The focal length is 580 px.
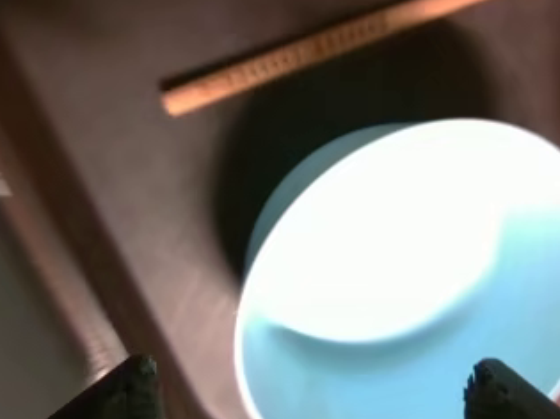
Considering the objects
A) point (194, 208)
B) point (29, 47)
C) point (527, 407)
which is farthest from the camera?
point (194, 208)

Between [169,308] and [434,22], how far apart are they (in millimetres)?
132

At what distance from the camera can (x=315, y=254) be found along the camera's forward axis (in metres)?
0.205

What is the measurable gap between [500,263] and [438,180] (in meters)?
0.041

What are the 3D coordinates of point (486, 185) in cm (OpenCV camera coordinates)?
(7.4, -0.9, 20.4)

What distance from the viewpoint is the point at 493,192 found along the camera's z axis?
204 mm

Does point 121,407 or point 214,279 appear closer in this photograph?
point 121,407

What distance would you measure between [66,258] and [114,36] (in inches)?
2.78

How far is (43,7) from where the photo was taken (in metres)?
0.161

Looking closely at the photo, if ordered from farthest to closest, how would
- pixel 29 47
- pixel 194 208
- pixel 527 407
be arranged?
pixel 194 208
pixel 29 47
pixel 527 407

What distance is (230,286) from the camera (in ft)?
0.666

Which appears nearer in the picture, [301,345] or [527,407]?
[527,407]

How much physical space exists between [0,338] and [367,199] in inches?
4.69

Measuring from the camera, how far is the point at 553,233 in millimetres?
191

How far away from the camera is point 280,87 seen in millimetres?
184

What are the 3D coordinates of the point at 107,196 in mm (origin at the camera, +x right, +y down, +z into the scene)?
(-53, -4, 183)

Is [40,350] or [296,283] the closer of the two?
[40,350]

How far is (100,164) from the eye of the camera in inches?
7.06

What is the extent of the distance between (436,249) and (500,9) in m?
0.089

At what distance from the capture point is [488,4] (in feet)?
0.628

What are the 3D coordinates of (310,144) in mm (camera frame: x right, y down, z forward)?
(10, -22, 193)

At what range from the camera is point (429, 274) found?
21.6cm

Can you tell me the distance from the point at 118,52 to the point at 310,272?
0.097 meters
